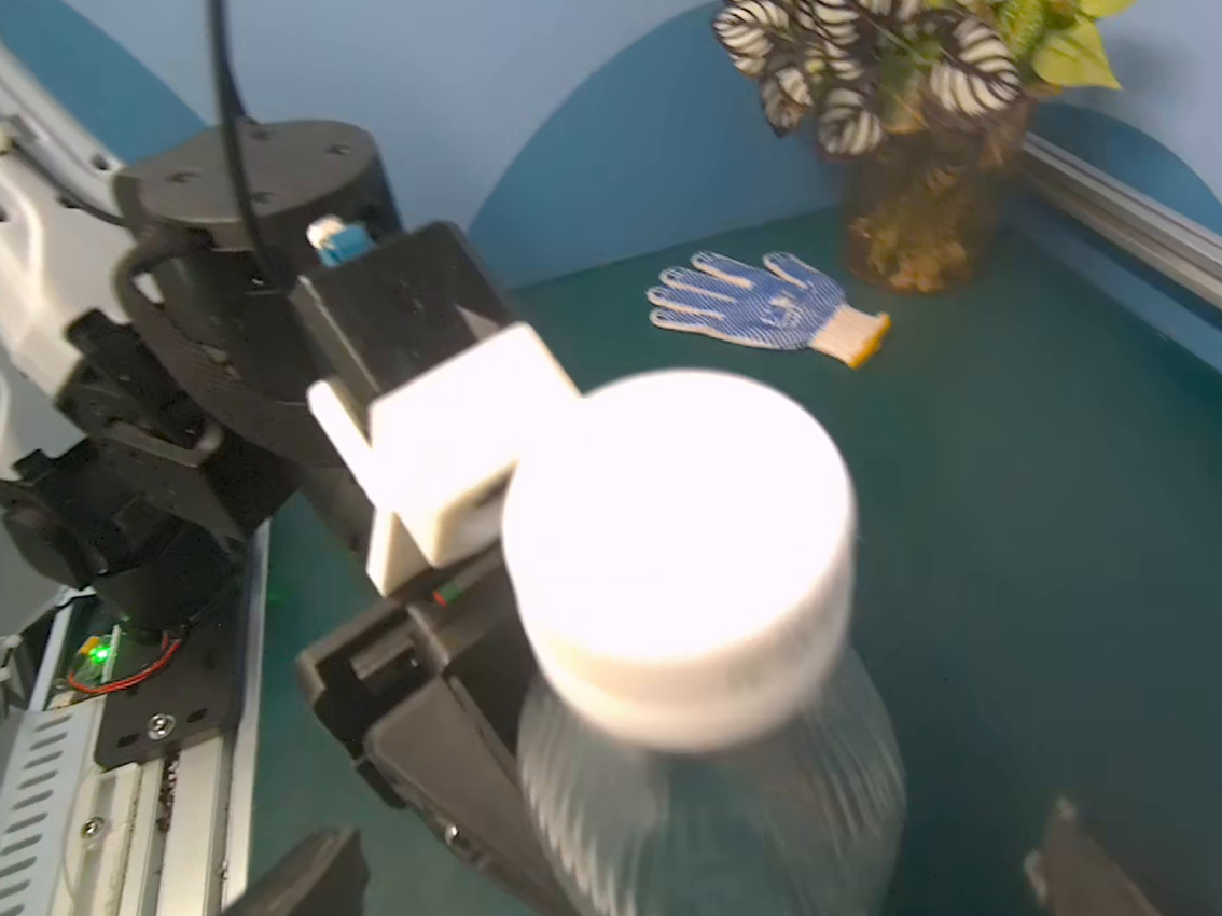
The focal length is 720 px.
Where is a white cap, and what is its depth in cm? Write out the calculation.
Location: (682, 516)
Edges: (507, 561), (852, 561)
Apparent size = 852 − 507 = 345 px
True size ≈ 3.6 cm
Distance = focal length × true size ÷ apparent size = 720 × 3.6 ÷ 345 = 7.5 cm
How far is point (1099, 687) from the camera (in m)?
0.405
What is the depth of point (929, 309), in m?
0.664
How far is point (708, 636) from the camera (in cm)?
6.8
